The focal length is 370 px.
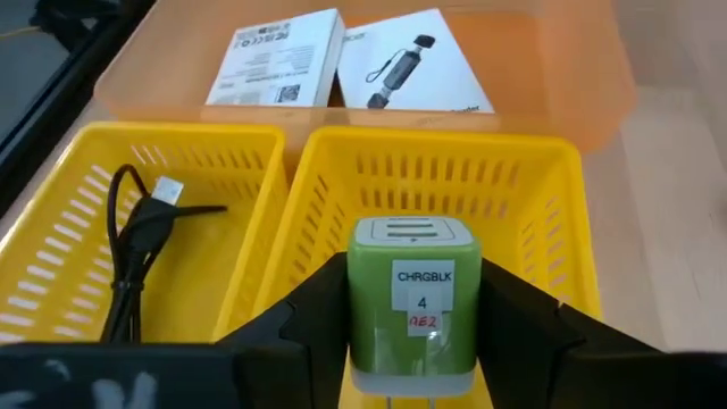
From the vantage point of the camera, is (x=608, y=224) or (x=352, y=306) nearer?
(x=352, y=306)

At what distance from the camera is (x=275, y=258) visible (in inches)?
5.31

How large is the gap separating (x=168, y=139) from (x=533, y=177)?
0.172m

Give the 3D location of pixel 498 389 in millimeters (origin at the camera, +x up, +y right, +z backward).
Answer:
(-37, 27, -75)

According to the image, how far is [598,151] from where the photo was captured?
8.17 inches

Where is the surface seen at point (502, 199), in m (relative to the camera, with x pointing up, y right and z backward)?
(0.004, 0.064, -0.173)

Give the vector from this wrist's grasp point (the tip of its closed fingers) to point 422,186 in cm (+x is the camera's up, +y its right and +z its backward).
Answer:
(3.0, 1.7, -6.9)

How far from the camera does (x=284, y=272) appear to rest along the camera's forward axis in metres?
0.138

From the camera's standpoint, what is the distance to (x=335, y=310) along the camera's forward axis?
78 millimetres

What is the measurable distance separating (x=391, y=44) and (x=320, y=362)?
0.228 meters

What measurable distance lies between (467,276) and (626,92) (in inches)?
8.60

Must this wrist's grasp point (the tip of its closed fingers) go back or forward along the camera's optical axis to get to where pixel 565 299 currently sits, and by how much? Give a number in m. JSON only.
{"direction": "forward", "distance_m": 0.019}

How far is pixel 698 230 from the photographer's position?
0.178m

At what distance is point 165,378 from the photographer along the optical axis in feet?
0.117

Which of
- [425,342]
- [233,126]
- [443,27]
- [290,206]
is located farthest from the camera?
[443,27]

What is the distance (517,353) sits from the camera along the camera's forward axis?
0.067 meters

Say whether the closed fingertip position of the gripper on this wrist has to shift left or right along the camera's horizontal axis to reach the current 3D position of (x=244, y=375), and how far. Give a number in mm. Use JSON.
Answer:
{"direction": "left", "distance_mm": 22}

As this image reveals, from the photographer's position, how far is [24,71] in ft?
1.027

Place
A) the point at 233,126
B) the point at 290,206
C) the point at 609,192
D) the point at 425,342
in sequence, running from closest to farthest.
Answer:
the point at 425,342, the point at 290,206, the point at 233,126, the point at 609,192

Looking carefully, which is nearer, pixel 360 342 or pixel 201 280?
pixel 360 342

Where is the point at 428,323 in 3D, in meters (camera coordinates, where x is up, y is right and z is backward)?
(-0.025, 0.013, -0.080)

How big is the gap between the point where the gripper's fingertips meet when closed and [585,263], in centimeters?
6.5

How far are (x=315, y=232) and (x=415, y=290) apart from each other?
8.9cm

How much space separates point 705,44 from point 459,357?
0.954 ft

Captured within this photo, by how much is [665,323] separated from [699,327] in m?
0.013

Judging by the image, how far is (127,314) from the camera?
0.166 meters
